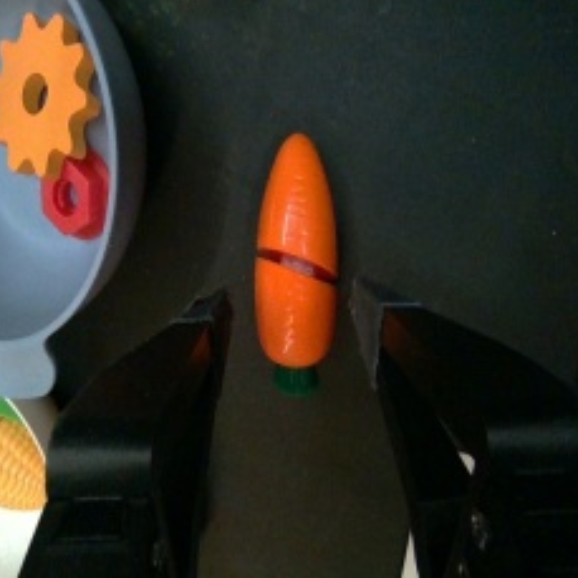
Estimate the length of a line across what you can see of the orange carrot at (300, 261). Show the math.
Actual size ≈ 3.3 cm
Edge pixels: (256, 261), (336, 261)
Size in the image = 336 − 256 = 80 px
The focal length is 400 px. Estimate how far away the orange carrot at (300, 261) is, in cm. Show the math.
Depth = focal length × actual size ÷ size in the image = 400 × 3.3 ÷ 80 = 16.5 cm
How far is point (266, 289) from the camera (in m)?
0.161
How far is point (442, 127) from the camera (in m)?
0.162
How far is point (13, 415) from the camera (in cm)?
19.5
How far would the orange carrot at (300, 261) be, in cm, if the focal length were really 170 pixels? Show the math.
Depth = focal length × actual size ÷ size in the image = 170 × 3.3 ÷ 80 = 7.0 cm
